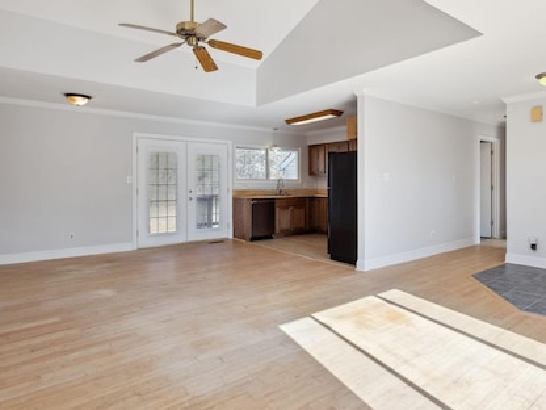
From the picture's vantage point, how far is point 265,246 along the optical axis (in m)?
6.78

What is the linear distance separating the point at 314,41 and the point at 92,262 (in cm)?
465

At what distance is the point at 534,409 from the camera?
183cm

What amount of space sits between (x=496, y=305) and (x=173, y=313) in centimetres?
312

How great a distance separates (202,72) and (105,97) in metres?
1.52

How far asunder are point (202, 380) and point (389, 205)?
12.0ft

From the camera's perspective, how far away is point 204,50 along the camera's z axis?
3.32m

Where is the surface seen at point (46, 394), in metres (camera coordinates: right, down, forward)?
(-1.30, 1.09, 2.25)

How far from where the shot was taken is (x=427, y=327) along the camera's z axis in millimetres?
2886

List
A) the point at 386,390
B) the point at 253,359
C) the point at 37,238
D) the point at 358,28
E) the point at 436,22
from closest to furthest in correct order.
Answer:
the point at 386,390, the point at 253,359, the point at 436,22, the point at 358,28, the point at 37,238

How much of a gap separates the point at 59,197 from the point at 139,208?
49.0 inches

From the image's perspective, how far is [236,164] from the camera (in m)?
7.95

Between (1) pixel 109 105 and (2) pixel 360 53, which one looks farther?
(1) pixel 109 105

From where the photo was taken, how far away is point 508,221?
5.02 meters

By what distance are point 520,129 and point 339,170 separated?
2726 millimetres

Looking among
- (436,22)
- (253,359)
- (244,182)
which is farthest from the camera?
(244,182)

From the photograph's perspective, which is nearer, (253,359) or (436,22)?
(253,359)

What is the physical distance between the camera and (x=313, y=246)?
264 inches

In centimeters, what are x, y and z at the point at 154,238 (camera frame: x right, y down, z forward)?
(-222, 61, 698)

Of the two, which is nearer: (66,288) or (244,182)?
(66,288)

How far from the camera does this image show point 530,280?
4.08 metres

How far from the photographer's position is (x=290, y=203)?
7.92 m

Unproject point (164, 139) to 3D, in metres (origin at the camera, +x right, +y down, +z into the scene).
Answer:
(-2.07, -1.29, 6.97)
